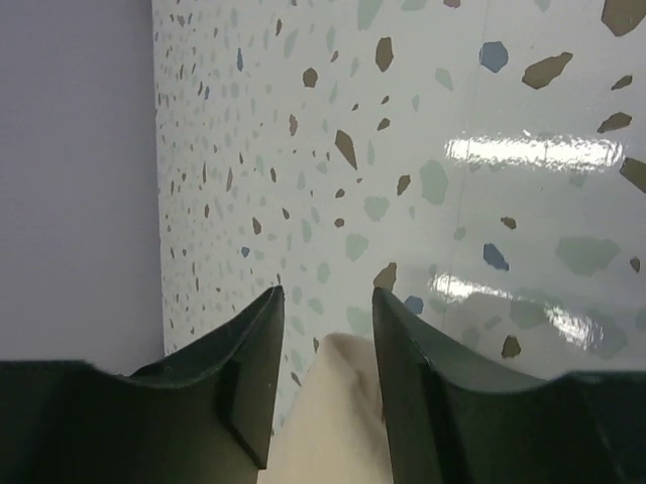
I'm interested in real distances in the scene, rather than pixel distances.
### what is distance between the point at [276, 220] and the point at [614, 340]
They're about 258 millimetres apart.

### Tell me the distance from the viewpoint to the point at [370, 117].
Somewhere near 243 millimetres.

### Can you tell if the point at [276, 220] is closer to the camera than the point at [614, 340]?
no

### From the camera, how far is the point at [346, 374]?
The camera is 175 millimetres from the point at [346, 374].

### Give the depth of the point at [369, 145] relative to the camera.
Depth: 246 millimetres.

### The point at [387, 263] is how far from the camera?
Maybe 244 millimetres.

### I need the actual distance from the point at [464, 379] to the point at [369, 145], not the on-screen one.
It's about 199 millimetres.

